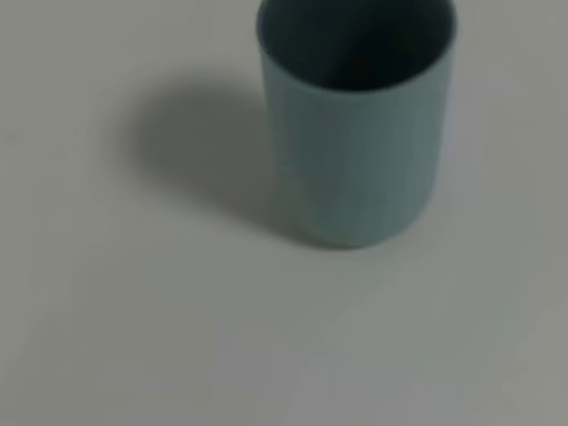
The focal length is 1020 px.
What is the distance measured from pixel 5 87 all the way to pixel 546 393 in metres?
0.26

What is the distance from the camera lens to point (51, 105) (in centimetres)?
43.7

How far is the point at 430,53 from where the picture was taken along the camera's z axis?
0.34 meters

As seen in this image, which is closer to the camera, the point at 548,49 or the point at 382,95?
the point at 382,95

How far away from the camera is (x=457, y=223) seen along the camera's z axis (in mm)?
389

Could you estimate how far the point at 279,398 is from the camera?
353 millimetres

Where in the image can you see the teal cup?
[355, 92]

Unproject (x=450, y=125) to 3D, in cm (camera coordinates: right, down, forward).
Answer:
(6.8, -3.5, 41.6)

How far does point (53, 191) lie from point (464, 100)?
0.17m

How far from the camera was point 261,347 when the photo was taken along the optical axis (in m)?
0.36

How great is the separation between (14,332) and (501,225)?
0.605ft

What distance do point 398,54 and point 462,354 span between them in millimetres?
107

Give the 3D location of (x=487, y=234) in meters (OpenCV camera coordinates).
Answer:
(0.077, 0.008, 0.386)

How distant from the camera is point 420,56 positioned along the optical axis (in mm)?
348

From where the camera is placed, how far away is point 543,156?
1.330 feet

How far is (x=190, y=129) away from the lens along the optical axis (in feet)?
1.39
